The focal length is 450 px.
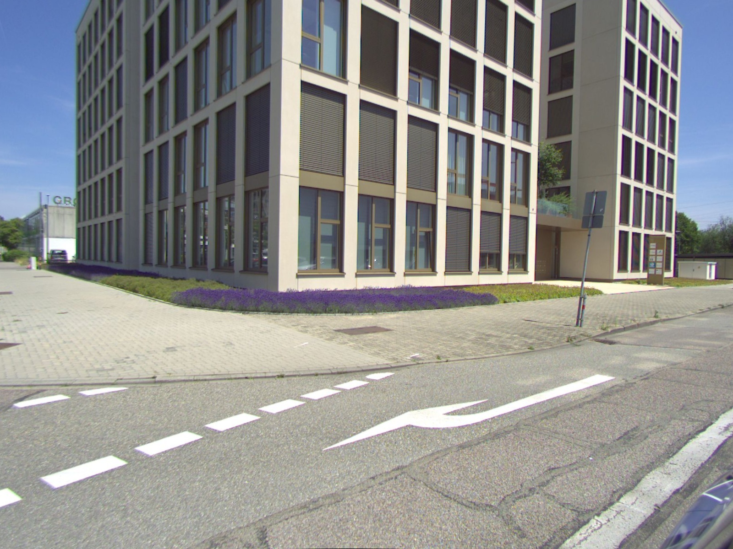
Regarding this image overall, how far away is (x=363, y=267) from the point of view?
18496mm

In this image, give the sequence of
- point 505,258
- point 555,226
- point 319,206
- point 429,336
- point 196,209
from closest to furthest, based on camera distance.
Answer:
point 429,336 → point 319,206 → point 196,209 → point 505,258 → point 555,226

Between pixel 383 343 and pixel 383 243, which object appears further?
pixel 383 243

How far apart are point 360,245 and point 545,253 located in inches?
871

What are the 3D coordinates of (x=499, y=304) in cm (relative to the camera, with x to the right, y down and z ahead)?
(475, 103, 1651)

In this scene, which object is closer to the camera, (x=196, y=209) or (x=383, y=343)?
(x=383, y=343)

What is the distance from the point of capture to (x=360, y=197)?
60.1 feet

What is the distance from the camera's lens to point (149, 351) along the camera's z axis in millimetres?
7550

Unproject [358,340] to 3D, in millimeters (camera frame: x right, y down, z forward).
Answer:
(-175, 1242, 8977)

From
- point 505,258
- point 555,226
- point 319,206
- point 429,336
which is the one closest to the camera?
point 429,336

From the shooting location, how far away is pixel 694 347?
9.44 metres

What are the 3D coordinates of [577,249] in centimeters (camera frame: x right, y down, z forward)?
(1668, -192, 3647)

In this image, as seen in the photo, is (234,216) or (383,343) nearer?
(383,343)

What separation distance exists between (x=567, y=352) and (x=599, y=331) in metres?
3.02

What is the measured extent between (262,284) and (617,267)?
94.8ft

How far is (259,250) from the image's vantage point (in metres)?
16.7

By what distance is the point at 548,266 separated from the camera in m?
36.0

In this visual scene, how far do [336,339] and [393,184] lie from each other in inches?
442

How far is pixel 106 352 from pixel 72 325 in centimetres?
292

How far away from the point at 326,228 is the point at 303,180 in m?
2.13

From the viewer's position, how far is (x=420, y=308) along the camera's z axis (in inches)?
546

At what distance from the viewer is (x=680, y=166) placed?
142ft

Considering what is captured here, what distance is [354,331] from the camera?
9.74 metres
